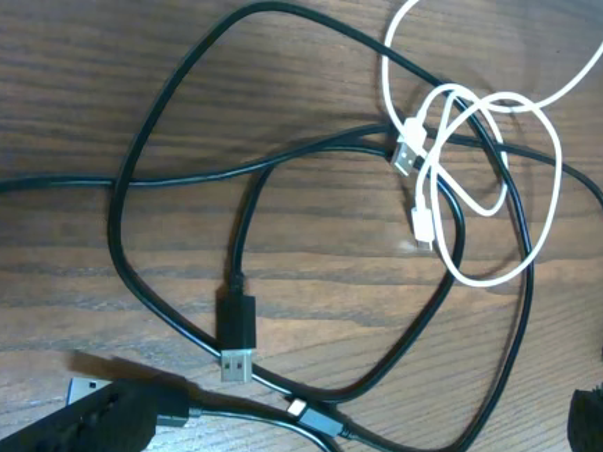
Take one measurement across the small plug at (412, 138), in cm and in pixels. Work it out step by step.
Actual size ≈ 2.9 cm
Edges: (400, 170), (419, 121)
Size in pixels = sqrt((419 - 400)^2 + (170 - 121)^2) = 53 px
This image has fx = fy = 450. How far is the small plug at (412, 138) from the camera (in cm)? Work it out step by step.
Depth = focal length * actual size / size in pixels = 450 * 2.9 / 53 = 24.6 cm
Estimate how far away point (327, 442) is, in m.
0.204
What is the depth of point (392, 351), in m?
0.227
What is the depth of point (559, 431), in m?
0.285
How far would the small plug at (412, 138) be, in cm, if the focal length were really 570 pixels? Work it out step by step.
Depth = focal length * actual size / size in pixels = 570 * 2.9 / 53 = 31.2 cm
